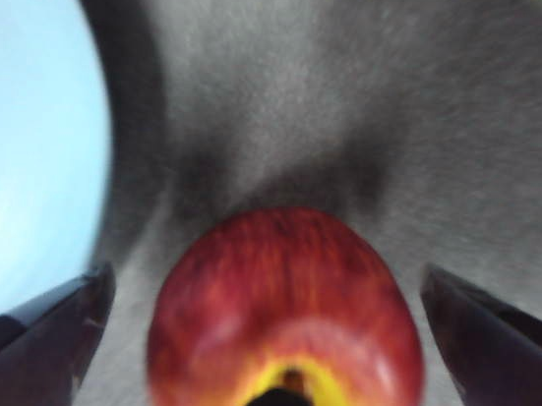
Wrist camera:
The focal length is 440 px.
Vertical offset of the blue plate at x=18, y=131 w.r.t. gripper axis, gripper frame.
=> up 1.5 inches
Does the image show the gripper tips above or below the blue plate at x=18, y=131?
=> below
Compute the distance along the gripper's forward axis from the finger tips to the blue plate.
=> 1.1 inches
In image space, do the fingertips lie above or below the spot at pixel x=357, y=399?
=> above
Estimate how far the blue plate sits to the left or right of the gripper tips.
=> left 3.3 inches
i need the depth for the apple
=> 3.6 inches
